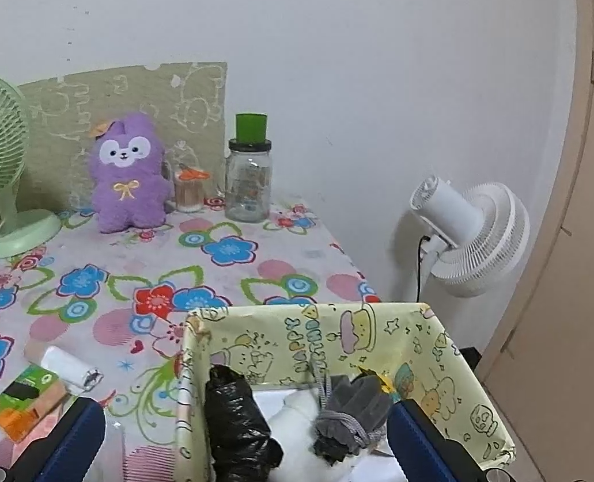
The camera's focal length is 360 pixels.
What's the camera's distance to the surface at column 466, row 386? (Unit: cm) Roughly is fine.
21
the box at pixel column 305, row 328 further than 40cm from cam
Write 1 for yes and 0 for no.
0
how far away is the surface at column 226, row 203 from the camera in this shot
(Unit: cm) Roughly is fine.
62
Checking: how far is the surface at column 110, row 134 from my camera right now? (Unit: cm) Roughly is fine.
56
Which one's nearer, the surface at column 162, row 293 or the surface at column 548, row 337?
surface at column 162, row 293
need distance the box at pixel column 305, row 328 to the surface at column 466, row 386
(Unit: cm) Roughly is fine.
13
